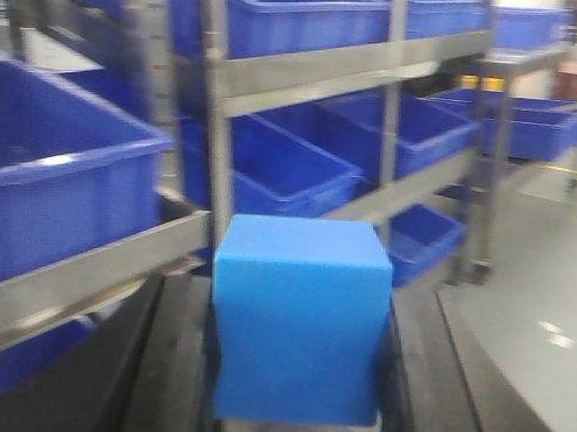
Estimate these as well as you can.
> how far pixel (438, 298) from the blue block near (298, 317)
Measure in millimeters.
About 27 millimeters, straight-line.
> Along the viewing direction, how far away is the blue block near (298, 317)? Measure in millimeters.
I'd estimate 106 millimeters.
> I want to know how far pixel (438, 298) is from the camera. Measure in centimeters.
I'd estimate 11.1 centimeters.
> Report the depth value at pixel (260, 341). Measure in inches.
Roughly 4.2 inches.
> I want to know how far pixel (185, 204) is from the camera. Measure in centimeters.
About 91.6 centimeters.
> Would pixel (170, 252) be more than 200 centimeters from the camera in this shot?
no
